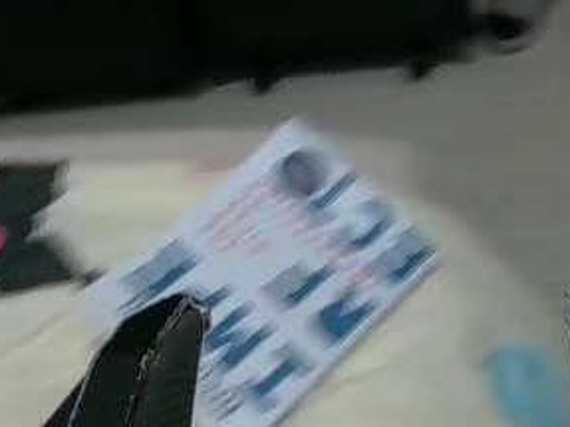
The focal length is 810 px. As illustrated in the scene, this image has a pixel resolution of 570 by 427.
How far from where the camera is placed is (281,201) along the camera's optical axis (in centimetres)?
55.5

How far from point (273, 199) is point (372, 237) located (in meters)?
0.072

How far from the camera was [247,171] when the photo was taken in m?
0.565

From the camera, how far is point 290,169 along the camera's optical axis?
564mm

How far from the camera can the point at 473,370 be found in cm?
51.7

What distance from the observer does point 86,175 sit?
662 mm

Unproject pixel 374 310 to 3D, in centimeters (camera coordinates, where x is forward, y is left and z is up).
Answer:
(52.2, -5.8, -6.4)

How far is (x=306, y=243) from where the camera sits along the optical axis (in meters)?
0.543

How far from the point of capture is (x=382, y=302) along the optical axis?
52.6cm

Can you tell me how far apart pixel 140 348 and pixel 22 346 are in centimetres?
49.6

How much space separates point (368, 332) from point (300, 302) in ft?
0.155

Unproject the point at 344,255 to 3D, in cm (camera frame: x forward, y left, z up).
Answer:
(54.1, -4.1, -2.9)

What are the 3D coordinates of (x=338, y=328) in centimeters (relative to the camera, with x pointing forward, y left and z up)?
(51.5, -3.5, -7.4)

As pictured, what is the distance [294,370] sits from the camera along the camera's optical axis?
49.8 centimetres

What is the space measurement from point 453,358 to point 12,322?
0.302 m

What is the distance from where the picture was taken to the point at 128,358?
0.090m
